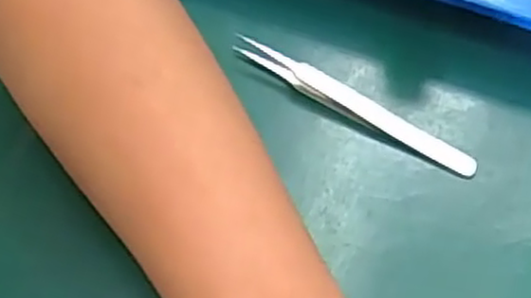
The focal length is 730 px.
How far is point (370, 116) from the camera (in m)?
0.304
